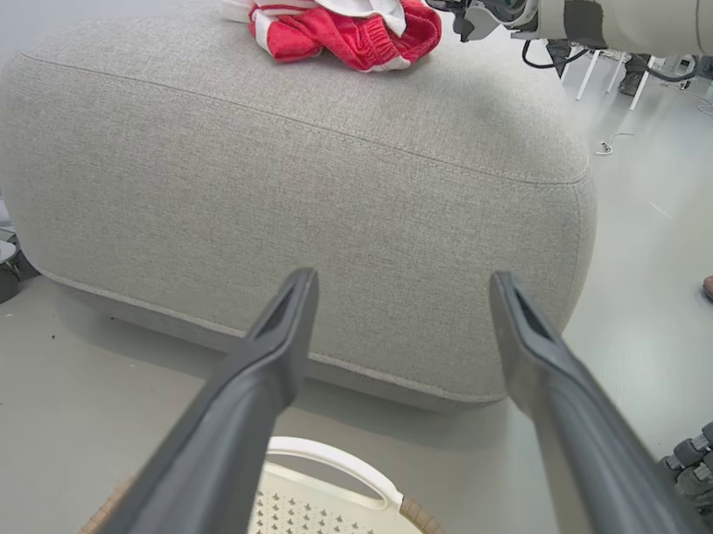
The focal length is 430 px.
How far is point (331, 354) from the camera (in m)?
0.405
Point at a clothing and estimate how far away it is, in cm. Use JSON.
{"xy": [338, 21], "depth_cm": 34.4}
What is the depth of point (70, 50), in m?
0.344
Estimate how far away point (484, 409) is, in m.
0.541
